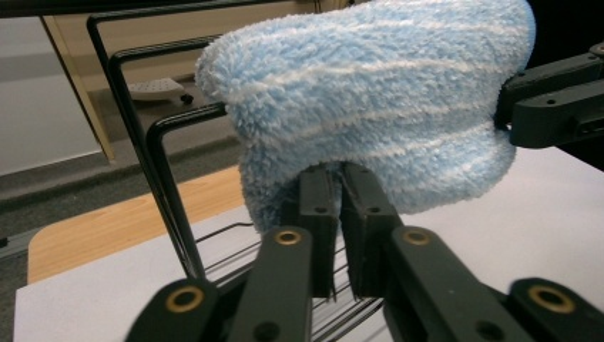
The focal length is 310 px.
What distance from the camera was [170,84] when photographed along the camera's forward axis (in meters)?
1.64

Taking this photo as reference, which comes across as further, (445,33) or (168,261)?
(168,261)

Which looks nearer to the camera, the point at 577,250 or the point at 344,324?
the point at 344,324

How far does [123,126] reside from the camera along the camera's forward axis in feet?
4.97

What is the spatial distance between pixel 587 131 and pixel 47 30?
51.50 inches

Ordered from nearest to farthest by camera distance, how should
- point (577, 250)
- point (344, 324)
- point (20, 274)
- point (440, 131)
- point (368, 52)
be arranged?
point (368, 52) → point (440, 131) → point (344, 324) → point (577, 250) → point (20, 274)

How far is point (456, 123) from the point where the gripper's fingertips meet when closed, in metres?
0.06

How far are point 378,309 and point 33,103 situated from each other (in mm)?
1285

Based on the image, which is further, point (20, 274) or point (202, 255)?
point (20, 274)

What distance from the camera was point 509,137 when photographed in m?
0.14

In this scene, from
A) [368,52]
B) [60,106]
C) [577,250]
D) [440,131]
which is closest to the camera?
[368,52]

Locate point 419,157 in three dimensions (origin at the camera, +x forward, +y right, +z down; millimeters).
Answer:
(113, 43, -5)

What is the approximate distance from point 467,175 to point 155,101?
1.80 metres

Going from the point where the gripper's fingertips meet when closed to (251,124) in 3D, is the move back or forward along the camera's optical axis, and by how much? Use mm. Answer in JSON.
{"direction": "back", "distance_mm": 30}

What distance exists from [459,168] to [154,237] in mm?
362

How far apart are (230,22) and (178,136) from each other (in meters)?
0.59

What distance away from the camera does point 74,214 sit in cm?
111.1

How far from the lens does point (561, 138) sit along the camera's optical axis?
0.424ft

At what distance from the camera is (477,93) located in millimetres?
129

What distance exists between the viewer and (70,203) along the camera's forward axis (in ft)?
3.76

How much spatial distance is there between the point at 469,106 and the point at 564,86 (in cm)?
5.3

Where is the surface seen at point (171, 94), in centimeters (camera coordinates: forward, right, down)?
(166.2, -70.5, -41.2)

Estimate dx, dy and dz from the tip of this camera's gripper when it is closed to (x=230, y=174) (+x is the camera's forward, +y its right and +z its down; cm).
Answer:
(36.2, -12.1, -0.2)

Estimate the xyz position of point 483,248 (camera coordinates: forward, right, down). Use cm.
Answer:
(38.7, 22.8, 9.8)

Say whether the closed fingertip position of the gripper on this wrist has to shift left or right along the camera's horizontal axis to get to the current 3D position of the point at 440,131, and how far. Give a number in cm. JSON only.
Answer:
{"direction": "right", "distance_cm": 4.8}

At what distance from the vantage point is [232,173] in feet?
1.57

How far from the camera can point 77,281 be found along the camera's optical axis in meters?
0.32
